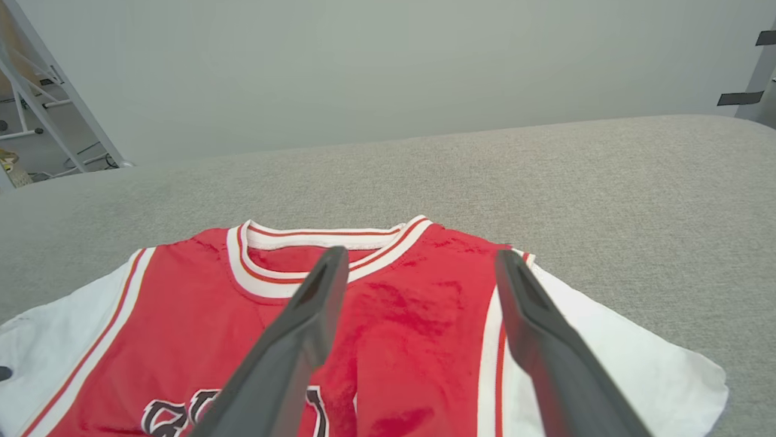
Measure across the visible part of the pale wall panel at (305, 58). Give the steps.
Real span ≈ 117.3 cm
Edges: (55, 58), (758, 58)
Span in pixels = 758 − 55 = 703 px
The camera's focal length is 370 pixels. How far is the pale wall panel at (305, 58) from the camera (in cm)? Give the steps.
Distance = focal length × real span ÷ span in pixels = 370 × 117.3 ÷ 703 = 61.7 cm
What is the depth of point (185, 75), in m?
0.64
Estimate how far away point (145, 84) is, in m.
0.66
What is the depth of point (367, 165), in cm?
39.6
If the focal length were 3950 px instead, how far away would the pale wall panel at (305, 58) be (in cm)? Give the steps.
Distance = focal length × real span ÷ span in pixels = 3950 × 117.3 ÷ 703 = 659.1 cm
